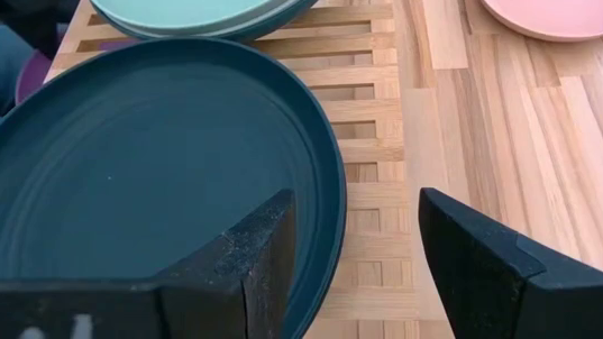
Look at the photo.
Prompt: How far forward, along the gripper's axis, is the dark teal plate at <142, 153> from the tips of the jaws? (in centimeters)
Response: 9.4 cm in the pointing direction.

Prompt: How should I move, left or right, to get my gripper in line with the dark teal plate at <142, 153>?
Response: Left, as far as I can tell.

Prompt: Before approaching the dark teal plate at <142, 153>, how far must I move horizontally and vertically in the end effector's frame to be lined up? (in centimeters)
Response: It's 11.6 cm left and 2.5 cm down.

